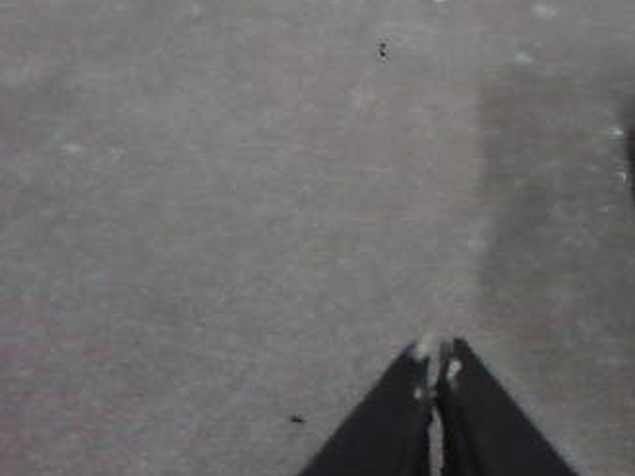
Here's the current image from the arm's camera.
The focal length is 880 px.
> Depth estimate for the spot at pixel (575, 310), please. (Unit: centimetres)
The depth is 30.2 cm.
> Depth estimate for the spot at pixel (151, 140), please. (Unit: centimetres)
The depth is 37.4 cm.
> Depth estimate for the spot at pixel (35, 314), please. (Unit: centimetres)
The depth is 29.4 cm.
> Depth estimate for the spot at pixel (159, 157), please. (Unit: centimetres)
The depth is 36.4 cm.
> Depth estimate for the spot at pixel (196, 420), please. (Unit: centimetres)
The depth is 26.3 cm.
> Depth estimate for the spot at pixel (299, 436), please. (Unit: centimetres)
The depth is 26.0 cm.
